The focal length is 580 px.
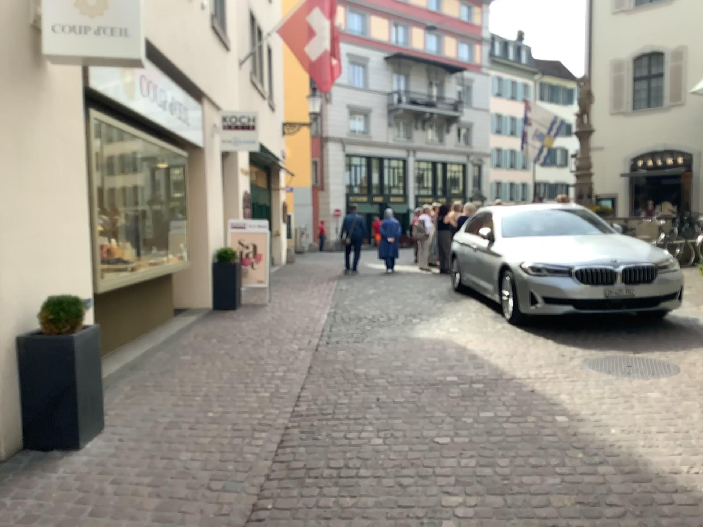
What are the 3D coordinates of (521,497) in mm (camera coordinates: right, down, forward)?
(828, 1097, 2729)

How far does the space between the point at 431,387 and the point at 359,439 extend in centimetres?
112

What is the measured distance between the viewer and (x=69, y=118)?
4.13m

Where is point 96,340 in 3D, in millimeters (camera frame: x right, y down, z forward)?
(-1618, 497, 3762)

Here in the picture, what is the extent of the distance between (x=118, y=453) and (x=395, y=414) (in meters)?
1.75

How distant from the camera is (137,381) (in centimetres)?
486

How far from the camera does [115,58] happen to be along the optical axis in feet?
13.0

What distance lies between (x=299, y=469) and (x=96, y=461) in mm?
1174

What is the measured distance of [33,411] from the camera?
346 cm

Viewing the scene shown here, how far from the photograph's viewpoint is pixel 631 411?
12.2 feet

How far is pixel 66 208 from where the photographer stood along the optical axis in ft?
13.5

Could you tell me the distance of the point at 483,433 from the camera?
3.50 meters

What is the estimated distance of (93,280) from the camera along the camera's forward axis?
15.7 feet

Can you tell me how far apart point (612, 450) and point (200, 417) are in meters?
2.61

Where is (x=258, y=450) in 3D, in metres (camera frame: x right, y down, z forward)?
(-0.52, 1.11, 3.46)

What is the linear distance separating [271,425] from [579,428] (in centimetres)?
193

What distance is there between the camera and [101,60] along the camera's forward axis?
401cm
